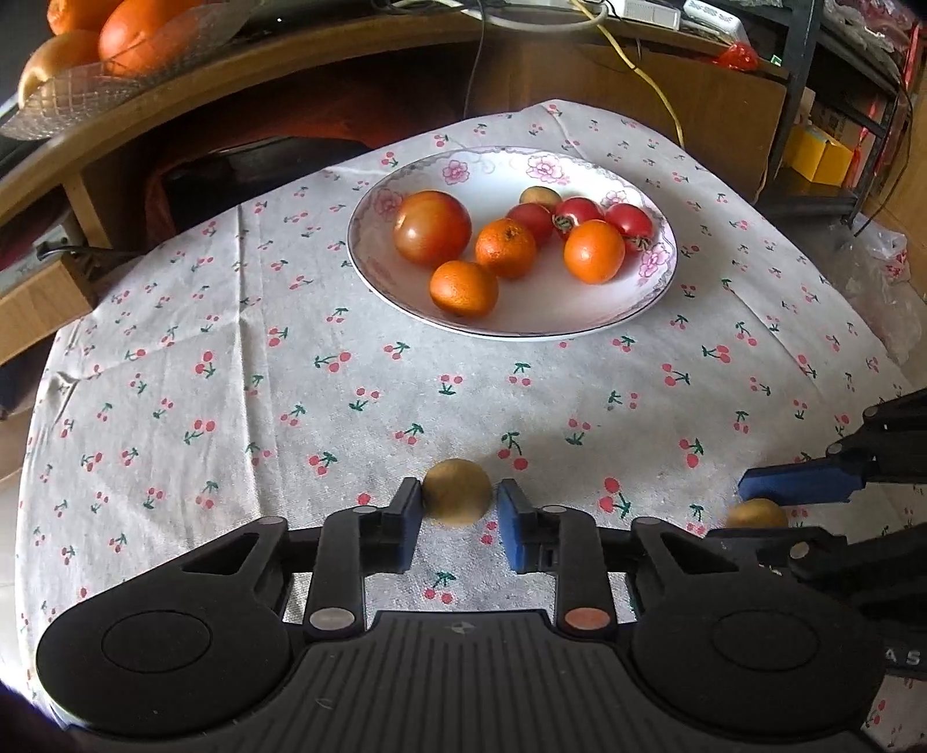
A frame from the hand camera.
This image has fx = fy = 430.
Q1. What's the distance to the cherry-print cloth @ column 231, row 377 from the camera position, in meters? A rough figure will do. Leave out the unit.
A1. 0.21

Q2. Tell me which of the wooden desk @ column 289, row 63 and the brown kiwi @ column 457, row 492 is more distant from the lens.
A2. wooden desk

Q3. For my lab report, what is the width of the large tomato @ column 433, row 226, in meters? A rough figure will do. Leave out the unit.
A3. 0.04

